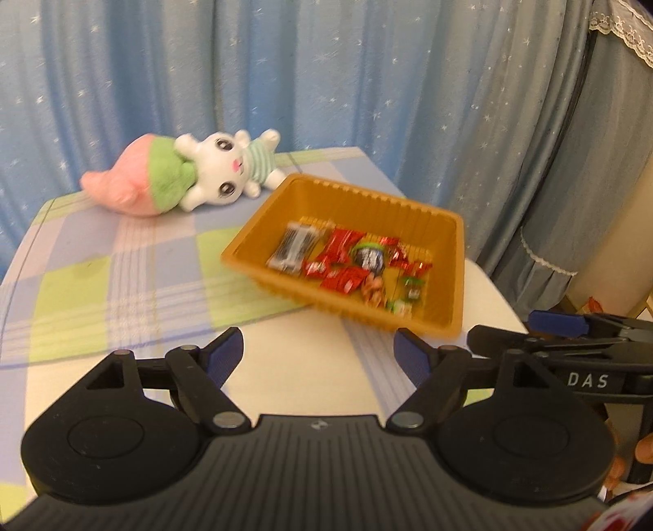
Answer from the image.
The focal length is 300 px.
[INFO] viewer distance to the surface at 565,141 (mm): 809
[INFO] the surface at 384,479 camera distance (mm): 43
[INFO] the surface at 499,69/the surface at 259,64 farther from lens: surface at 499,69
[INFO] spatial distance the surface at 174,292 to the surface at 384,479 (mm): 387
[INFO] depth of the surface at 359,341 (mm): 346
[INFO] lens-to-surface at 174,292 distance (mm): 373
[INFO] the surface at 135,317 z distance from camera (mm): 339
[INFO] Euclidean distance the surface at 499,69 to the surface at 259,64 (mm): 809
